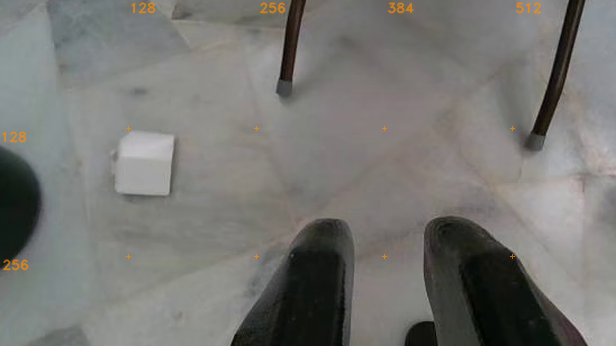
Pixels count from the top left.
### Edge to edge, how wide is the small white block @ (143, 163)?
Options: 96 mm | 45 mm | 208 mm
96 mm

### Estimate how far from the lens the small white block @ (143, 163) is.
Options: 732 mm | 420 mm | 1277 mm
732 mm

